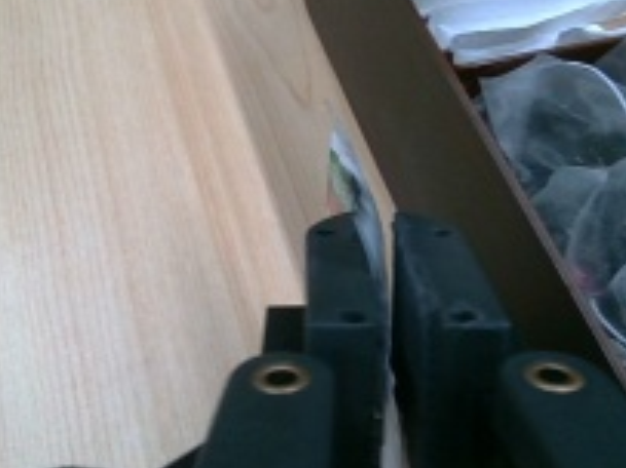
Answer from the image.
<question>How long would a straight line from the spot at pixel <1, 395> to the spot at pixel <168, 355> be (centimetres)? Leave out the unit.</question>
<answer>4.1</answer>
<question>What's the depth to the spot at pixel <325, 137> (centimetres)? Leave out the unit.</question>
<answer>21.7</answer>
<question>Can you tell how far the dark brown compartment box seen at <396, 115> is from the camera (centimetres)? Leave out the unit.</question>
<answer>18.4</answer>
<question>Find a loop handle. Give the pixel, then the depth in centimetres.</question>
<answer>Not in the image.</answer>
